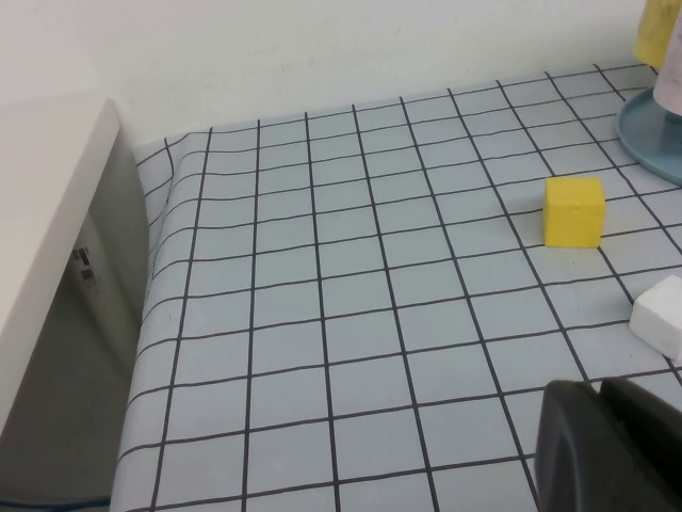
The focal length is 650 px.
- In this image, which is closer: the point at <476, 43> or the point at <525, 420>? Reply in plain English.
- The point at <525, 420> is the nearer one.
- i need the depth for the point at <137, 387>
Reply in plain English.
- Around 16.8 inches.
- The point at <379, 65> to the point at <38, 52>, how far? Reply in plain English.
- My estimate is 13.3 inches.
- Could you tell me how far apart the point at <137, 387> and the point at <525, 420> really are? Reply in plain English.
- They're about 9.6 inches apart.
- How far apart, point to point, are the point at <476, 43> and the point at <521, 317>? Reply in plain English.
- About 14.0 inches.
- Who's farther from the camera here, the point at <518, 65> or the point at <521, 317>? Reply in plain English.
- The point at <518, 65> is the more distant one.
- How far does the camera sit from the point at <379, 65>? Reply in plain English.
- I'd estimate 26.6 inches.
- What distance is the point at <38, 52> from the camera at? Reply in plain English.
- Around 25.1 inches.
